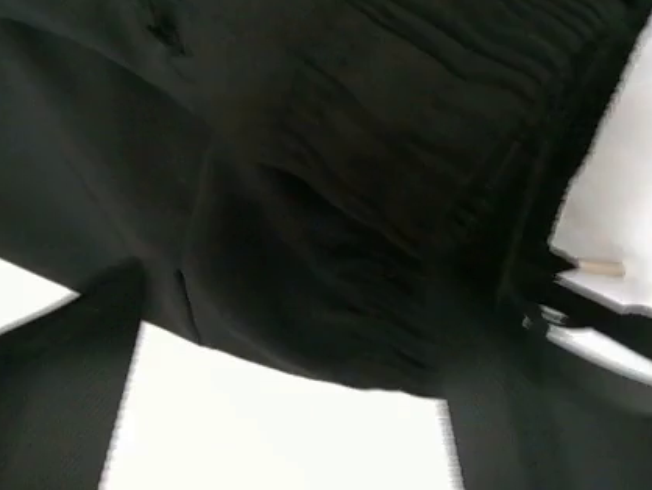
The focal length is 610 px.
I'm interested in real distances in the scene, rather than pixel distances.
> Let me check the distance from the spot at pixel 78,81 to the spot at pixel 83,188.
3.8 cm
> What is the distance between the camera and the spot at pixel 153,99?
19.4 cm
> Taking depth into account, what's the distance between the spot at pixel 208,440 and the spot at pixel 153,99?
20.4 cm
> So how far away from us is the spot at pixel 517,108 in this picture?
13.5 cm
